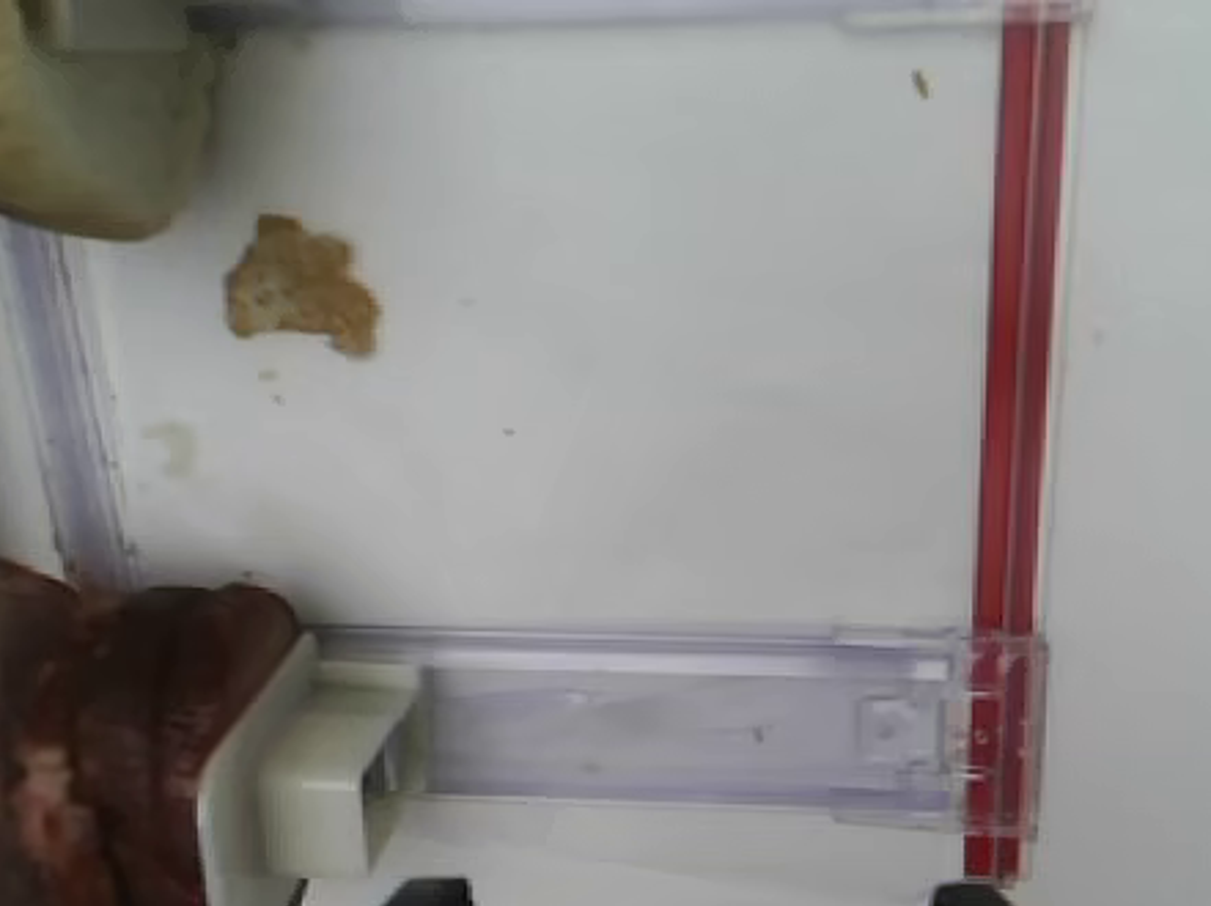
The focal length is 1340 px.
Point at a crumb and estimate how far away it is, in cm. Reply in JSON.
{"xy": [292, 286], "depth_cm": 22.4}
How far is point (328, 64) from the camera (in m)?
0.211
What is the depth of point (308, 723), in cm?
22.5
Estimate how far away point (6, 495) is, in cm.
24.5
